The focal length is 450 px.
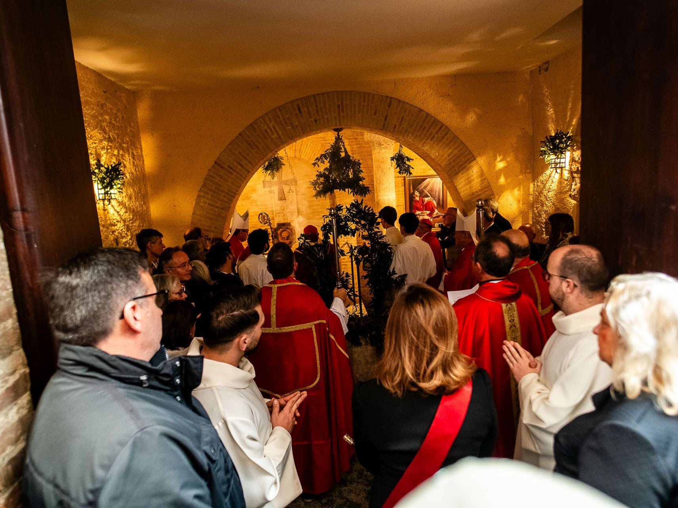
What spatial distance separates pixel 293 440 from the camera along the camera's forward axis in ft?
11.5

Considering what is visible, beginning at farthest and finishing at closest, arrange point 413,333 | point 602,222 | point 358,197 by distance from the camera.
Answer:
point 358,197 > point 602,222 > point 413,333

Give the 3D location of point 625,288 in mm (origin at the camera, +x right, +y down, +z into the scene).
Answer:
(820, 98, 1248)

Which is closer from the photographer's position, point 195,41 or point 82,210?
point 82,210

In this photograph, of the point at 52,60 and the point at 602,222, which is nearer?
the point at 52,60

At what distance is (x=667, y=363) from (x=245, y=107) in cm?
727

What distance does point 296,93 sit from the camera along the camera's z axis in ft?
24.2

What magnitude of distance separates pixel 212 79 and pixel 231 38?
79.1 inches

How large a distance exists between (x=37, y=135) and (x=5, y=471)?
1182 mm

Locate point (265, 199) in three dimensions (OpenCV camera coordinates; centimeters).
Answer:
(-213, -159, 1316)

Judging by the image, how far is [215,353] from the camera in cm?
214

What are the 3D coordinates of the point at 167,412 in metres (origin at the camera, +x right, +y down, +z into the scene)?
(-0.51, 0.47, 1.34)

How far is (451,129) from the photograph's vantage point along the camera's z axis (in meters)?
7.47

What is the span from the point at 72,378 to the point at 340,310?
2.74m

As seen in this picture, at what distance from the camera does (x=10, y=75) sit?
1.57 m

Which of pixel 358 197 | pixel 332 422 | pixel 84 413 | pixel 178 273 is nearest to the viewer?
pixel 84 413

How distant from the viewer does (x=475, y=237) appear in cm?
560

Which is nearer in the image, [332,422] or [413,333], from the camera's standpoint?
[413,333]

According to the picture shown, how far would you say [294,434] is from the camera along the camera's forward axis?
3486 millimetres

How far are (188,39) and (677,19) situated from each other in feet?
14.5

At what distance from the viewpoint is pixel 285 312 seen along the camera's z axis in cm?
349

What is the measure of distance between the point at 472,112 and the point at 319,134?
19.2 feet

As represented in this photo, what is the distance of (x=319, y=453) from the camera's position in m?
3.46
